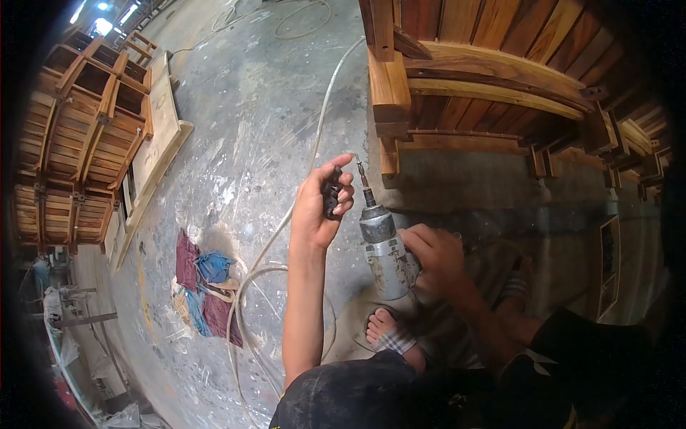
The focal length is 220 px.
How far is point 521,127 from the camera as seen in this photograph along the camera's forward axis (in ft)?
1.327

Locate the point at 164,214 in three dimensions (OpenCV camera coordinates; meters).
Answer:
(-0.806, -0.007, 0.733)

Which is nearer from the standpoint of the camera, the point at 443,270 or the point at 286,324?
the point at 443,270

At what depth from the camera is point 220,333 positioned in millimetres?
620

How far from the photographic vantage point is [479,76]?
21.3cm

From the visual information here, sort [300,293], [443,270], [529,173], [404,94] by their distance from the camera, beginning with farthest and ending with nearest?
[529,173] > [300,293] > [443,270] > [404,94]

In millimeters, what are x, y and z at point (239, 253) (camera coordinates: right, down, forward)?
(-331, 118, 628)

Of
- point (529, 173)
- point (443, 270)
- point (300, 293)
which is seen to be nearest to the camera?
point (443, 270)

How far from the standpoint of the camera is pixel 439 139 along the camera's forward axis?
507mm

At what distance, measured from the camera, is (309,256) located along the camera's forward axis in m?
0.287

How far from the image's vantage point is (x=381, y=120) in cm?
25.4

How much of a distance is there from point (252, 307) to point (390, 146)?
0.620m

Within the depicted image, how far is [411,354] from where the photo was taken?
0.429 metres

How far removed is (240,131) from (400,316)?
0.769 m

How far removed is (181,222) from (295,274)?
719 mm

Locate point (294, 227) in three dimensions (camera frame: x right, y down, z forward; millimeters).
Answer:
(-66, 15, 282)

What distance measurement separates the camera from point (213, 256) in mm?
652

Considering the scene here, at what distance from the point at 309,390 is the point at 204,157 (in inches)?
33.10

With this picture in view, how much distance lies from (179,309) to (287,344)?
741mm

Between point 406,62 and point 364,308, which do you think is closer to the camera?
point 406,62

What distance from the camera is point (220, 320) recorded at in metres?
0.623

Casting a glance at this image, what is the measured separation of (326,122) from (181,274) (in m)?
0.790

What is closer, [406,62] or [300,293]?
[406,62]
